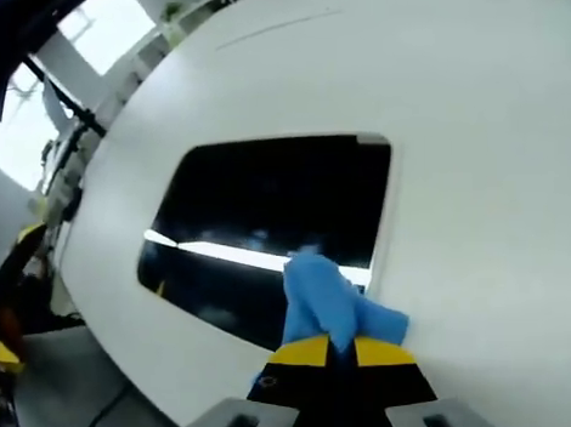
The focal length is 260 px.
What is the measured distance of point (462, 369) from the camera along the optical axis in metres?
0.090

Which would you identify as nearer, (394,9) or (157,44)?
(394,9)

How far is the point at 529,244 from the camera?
9.6cm

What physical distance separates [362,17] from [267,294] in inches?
15.46

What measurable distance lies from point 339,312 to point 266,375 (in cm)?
4.5

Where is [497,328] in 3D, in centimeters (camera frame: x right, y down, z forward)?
(10.8, 6.1, 8.9)

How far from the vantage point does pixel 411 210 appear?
0.141 m

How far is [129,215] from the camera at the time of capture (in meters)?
0.301

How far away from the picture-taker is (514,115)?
0.130 m

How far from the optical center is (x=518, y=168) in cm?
11.6

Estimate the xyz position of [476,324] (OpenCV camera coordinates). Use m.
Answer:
(0.097, 0.058, 0.096)

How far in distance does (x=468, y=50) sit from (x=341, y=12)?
24.4 cm

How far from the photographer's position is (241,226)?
0.190 meters

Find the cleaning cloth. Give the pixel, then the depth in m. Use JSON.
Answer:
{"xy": [333, 305], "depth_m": 0.107}

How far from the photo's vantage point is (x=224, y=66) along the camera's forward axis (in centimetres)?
39.0

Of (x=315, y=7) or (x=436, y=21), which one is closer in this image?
(x=436, y=21)

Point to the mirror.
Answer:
(266, 217)

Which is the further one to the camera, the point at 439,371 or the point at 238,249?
the point at 238,249

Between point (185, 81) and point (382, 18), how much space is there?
384 mm
